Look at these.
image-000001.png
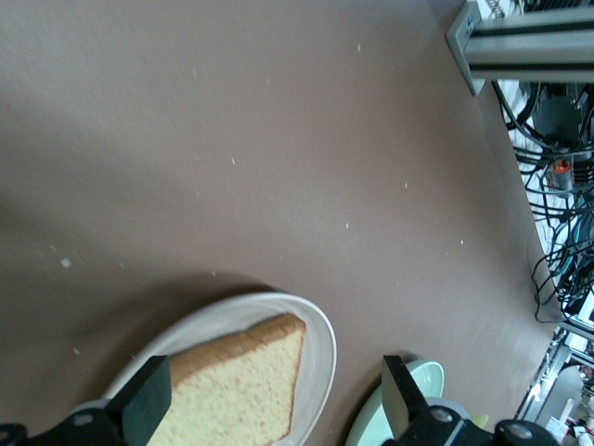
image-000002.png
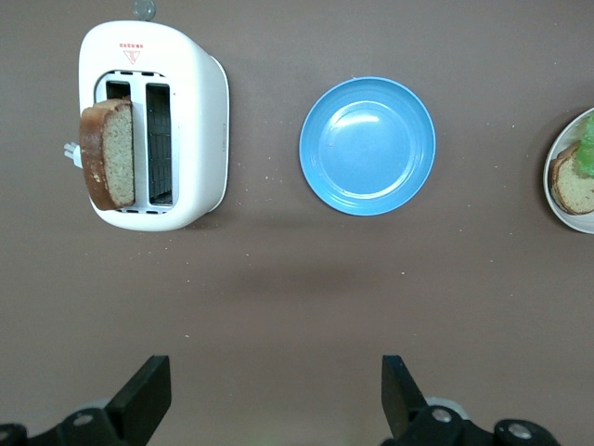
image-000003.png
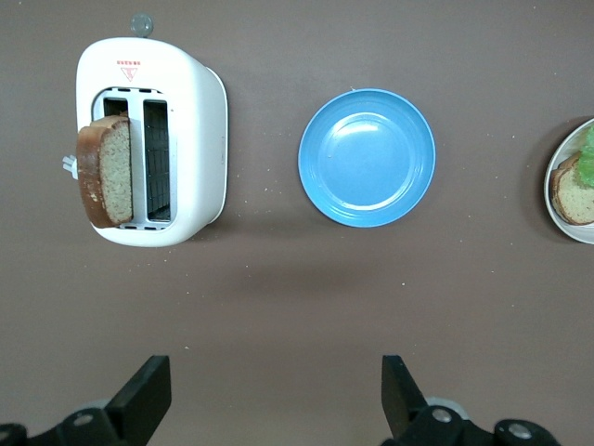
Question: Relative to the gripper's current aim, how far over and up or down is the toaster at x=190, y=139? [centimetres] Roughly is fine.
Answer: left 11 cm, up 14 cm

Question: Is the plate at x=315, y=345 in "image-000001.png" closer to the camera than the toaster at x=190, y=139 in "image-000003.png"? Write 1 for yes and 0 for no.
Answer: 1

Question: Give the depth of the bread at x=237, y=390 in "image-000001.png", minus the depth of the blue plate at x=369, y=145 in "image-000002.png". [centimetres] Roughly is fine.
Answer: -30 cm

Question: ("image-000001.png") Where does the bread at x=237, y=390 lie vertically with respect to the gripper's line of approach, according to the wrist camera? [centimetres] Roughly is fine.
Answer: down 5 cm

